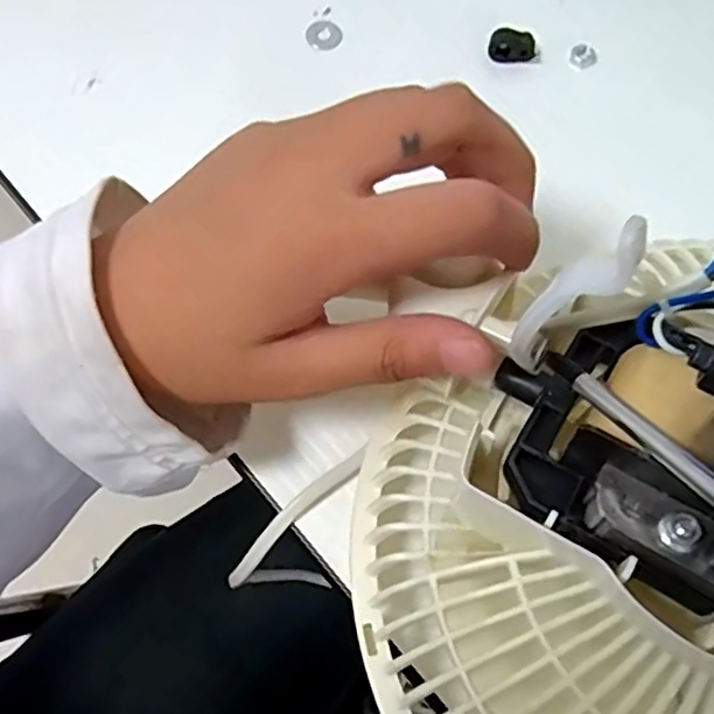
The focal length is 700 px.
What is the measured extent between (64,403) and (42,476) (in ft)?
0.184

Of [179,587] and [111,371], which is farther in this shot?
[179,587]

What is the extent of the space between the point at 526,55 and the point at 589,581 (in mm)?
231

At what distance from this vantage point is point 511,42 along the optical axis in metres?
0.305

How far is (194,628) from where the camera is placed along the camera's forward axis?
1.347ft

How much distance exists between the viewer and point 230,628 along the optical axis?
0.413m

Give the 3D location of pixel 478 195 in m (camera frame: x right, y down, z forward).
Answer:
(0.028, -0.037, 0.162)

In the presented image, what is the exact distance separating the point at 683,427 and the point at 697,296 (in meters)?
0.030

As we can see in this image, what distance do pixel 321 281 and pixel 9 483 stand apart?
133 mm

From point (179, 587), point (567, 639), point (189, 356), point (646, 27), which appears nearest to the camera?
point (567, 639)

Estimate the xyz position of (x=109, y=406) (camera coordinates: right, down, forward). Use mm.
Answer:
(-69, 14, 195)

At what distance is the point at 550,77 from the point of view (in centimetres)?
31.1

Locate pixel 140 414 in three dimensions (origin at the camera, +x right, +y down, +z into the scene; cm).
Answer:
(-6.0, 1.6, 19.3)

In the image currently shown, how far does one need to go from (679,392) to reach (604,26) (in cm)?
22.6

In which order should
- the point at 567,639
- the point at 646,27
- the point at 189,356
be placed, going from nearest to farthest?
the point at 567,639
the point at 189,356
the point at 646,27

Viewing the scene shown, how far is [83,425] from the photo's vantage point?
7.80 inches

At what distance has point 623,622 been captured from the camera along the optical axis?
0.165 metres

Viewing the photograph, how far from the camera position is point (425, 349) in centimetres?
17.4

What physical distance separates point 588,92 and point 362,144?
0.178 m

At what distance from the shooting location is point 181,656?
0.400 metres

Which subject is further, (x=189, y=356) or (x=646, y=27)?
(x=646, y=27)

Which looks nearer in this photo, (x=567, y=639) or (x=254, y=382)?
(x=567, y=639)

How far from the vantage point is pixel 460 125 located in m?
0.177
